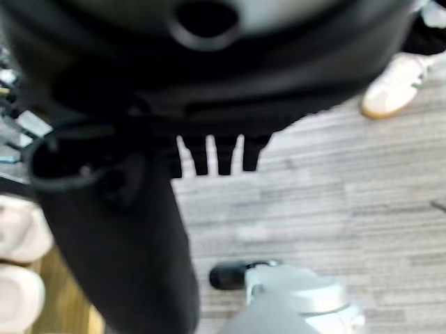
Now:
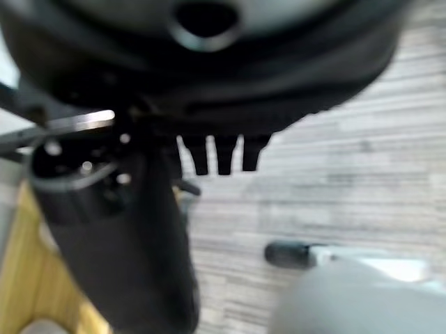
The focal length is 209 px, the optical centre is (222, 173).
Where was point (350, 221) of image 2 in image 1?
[284, 234]
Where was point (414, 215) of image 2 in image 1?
[335, 222]
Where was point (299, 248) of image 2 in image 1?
[241, 268]
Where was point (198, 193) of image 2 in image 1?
hidden
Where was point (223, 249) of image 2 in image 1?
hidden
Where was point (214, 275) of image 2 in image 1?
hidden
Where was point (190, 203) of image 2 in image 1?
hidden
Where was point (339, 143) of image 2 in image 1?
[269, 161]
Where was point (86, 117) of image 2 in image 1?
moved
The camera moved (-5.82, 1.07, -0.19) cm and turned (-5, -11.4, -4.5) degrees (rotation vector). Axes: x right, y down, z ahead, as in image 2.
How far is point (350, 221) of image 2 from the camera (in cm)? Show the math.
In image 1: (284, 234)
Lens distortion: small
With the camera's turn undone = (284, 234) rotated by (5, 11.4, 4.5) degrees = (326, 225)
Disparity in x = 326 - 350 = -24 px
Pixels from centre = 326 - 222 = 104 px
Depth = (focal length * move right - pixels from centre * move ahead) / disparity = (209 * (-5.82) - 104 * (-0.19)) / (-24) = (-1216.38 - (-19.76)) / (-24) = -1196.62 / (-24) = 49.9 cm
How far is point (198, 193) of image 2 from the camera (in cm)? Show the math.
In image 1: hidden, so can't triangulate
Depth: about 67.0 cm
